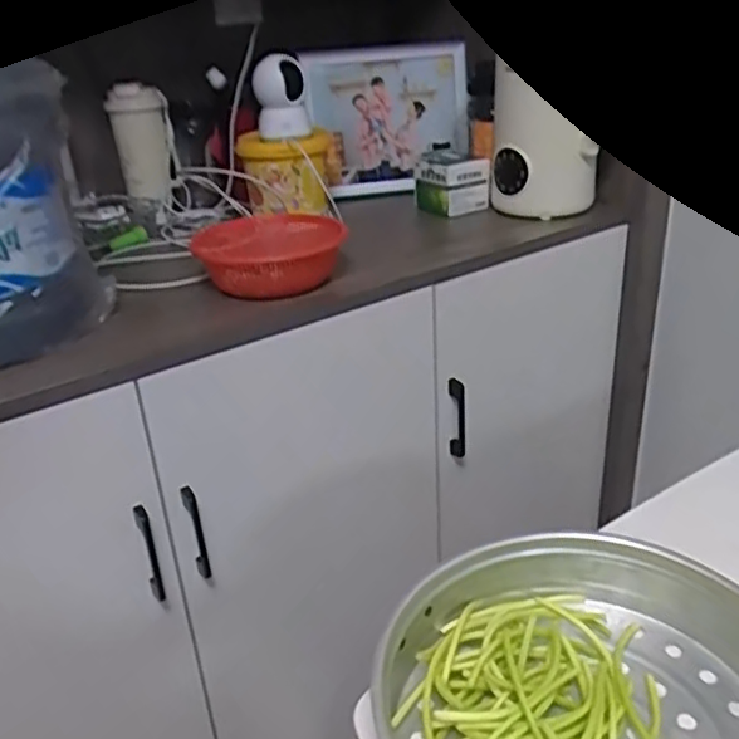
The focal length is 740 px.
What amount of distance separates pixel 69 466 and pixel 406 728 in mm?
409

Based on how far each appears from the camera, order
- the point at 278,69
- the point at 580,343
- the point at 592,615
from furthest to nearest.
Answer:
the point at 580,343, the point at 278,69, the point at 592,615

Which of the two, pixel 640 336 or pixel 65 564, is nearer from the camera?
pixel 65 564

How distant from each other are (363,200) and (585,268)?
367mm

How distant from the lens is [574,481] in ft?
4.06

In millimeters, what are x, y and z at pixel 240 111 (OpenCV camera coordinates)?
(-196, -393, 1123)

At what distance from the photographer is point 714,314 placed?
1182 millimetres

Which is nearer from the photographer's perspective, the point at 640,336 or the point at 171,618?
the point at 171,618

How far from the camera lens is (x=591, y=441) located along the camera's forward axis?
4.043ft

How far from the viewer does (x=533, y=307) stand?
1.04 meters

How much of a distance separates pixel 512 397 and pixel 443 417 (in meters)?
0.14

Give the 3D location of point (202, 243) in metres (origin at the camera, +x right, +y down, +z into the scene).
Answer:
(-0.215, -0.163, 0.953)

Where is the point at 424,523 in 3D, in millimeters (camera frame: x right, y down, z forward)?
(78, 219, 1048)

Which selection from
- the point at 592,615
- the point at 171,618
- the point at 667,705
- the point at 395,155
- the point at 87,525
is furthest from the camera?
the point at 395,155

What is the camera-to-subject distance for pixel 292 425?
862 millimetres

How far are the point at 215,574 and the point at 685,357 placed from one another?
0.82 meters

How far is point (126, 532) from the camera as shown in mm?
774

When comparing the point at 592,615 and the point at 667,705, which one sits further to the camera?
the point at 592,615

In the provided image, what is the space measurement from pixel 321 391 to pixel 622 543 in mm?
423

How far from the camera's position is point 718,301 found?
3.847ft

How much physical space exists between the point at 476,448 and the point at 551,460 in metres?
0.18

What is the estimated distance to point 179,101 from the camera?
1.18 meters

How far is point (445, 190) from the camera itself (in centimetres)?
110.1
